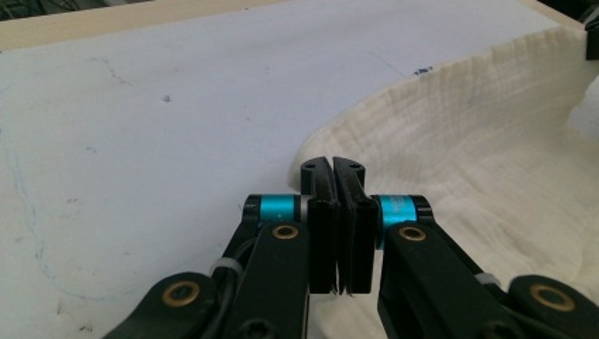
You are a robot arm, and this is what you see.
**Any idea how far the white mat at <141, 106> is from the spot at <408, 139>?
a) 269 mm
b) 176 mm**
b

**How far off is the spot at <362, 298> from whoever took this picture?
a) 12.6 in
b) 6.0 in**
b

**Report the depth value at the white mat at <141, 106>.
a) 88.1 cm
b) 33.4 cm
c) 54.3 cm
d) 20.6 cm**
d

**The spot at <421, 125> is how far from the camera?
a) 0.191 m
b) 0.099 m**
a

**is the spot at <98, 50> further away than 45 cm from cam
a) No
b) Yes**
a

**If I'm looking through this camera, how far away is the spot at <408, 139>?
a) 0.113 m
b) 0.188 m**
b

